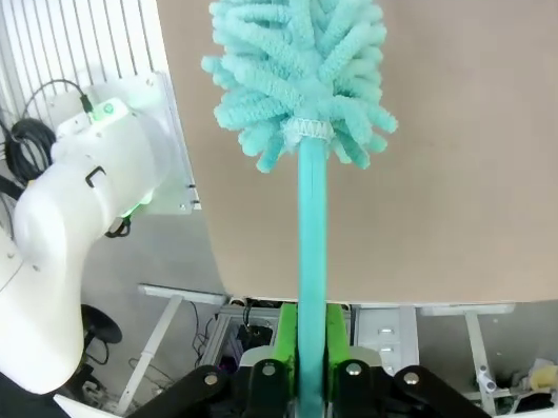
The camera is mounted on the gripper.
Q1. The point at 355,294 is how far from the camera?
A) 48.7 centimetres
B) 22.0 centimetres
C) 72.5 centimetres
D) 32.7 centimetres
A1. A

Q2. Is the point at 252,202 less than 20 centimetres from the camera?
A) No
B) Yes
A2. A

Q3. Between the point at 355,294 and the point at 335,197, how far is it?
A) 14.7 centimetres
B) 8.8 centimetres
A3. A

